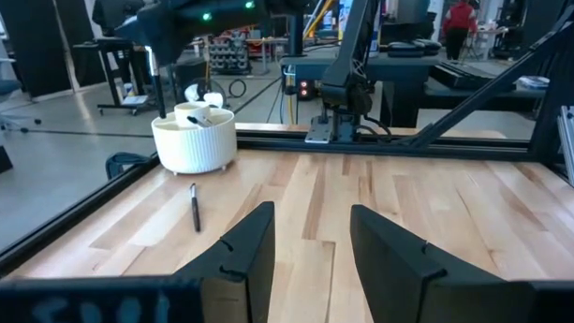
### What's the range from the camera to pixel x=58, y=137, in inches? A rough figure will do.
129 inches.

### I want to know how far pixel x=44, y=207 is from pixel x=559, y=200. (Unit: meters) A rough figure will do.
2.61 meters.

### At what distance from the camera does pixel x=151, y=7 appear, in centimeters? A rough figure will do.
35 centimeters.

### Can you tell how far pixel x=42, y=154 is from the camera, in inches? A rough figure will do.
113 inches.

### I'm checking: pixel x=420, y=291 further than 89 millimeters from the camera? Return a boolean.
False

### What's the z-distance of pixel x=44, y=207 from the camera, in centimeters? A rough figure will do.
204 centimeters.

